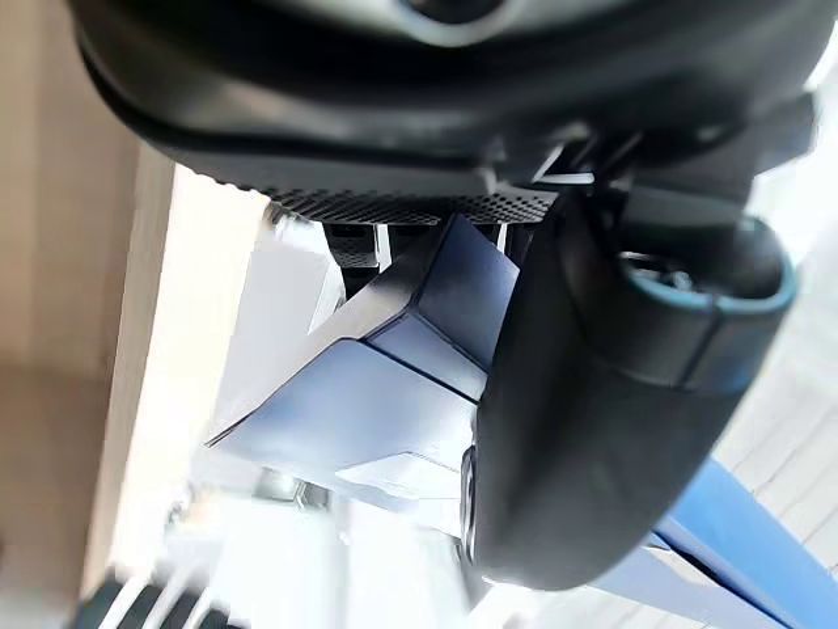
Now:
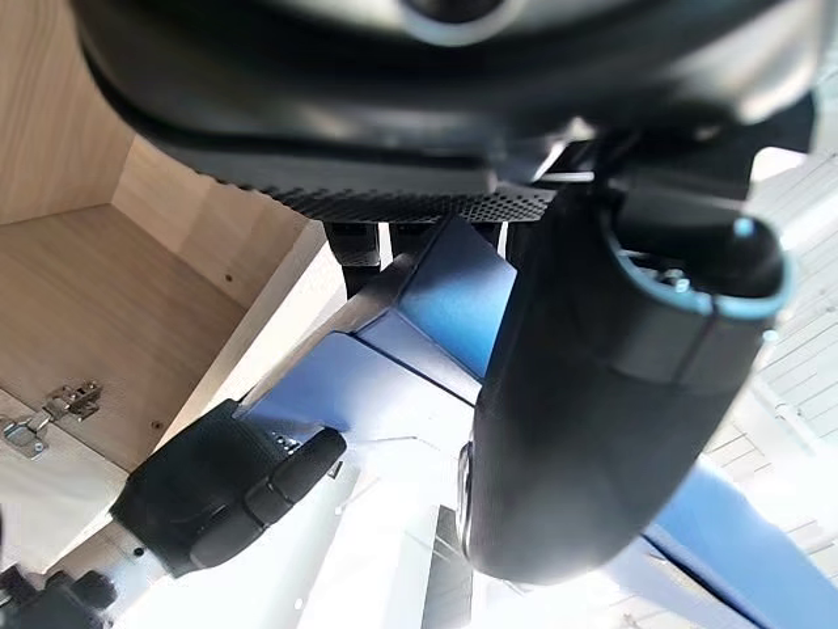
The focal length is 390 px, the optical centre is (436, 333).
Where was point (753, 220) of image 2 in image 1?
on the gripper
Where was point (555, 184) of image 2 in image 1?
on the gripper
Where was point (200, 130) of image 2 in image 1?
on the gripper
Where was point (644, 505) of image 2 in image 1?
on the gripper
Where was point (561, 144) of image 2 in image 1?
on the gripper
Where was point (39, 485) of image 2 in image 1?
out of view
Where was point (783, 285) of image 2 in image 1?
on the gripper
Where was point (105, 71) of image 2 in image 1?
on the gripper
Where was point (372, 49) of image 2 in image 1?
on the gripper
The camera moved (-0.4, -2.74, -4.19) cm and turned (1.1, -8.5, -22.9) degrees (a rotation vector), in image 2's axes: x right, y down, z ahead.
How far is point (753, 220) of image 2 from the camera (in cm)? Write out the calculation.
In image 1: it moves with the camera, so can't triangulate
Estimated depth ≈ 5.0 cm
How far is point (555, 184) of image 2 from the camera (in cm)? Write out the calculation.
In image 1: it moves with the camera, so can't triangulate
Estimated depth ≈ 6.9 cm
